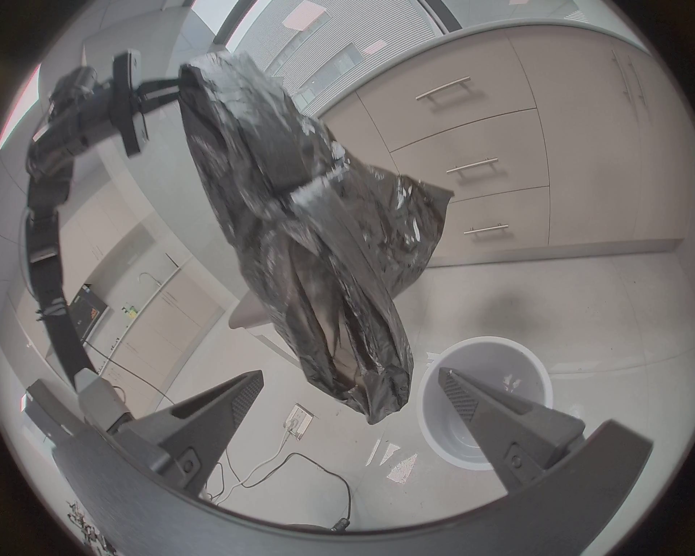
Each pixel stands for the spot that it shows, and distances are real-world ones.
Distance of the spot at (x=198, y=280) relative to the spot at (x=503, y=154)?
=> About 2.678 m, straight-line.
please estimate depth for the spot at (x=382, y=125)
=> Roughly 0.462 m.
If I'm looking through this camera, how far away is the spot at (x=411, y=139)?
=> Close to 0.460 m.
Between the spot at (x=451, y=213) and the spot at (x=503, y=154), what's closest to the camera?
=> Going with the spot at (x=503, y=154).
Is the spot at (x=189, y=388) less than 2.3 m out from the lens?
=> Yes
